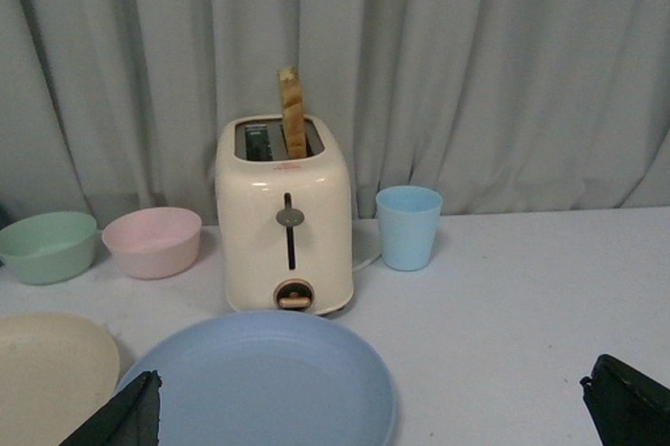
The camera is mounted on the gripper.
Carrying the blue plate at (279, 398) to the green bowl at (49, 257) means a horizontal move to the left in the frame.
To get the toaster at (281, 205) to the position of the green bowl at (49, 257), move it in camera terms 27.3 cm to the left, 4.7 cm down and 12.9 cm forward.
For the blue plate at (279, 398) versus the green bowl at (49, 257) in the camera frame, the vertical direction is down.
